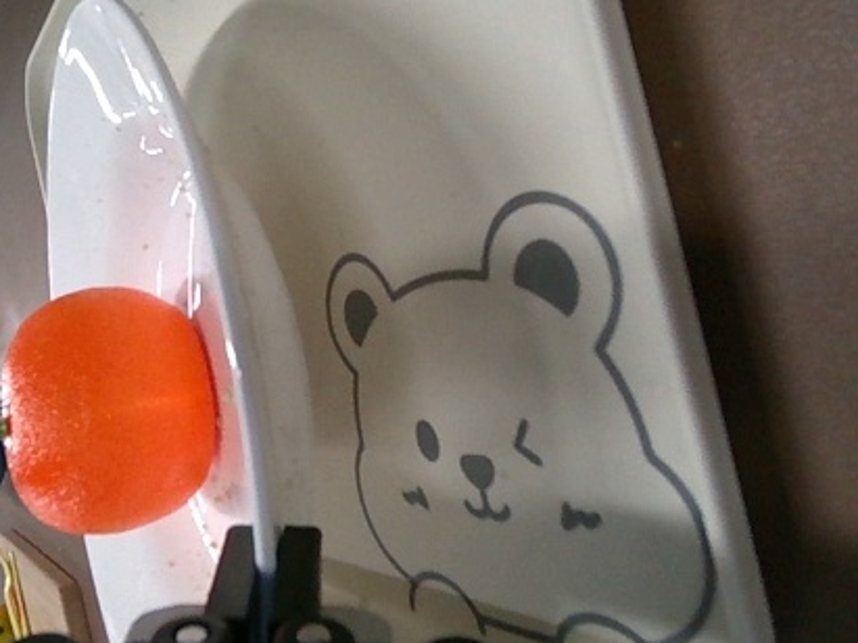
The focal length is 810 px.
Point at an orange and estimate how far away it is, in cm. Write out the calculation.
Position in the image: (109, 420)
Opposite edges: (102, 288), (116, 532)
Apparent span = √((116 − 102)² + (532 − 288)²) = 244 px
True span ≈ 6.8 cm
Depth = focal length × true span / apparent span = 810 × 6.8 / 244 = 22.6 cm
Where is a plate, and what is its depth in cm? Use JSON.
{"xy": [147, 218], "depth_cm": 25.9}
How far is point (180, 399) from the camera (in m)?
0.22
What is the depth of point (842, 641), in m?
0.13
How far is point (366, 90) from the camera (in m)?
0.20
